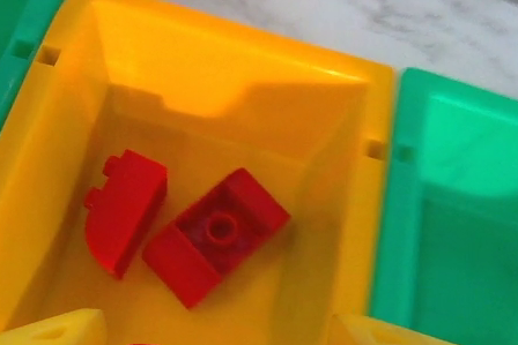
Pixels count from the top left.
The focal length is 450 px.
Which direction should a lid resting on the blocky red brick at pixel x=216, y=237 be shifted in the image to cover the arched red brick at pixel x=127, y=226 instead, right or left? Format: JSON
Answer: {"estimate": "left"}
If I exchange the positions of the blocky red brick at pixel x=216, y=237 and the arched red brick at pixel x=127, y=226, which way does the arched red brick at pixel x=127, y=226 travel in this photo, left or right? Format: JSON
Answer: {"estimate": "right"}
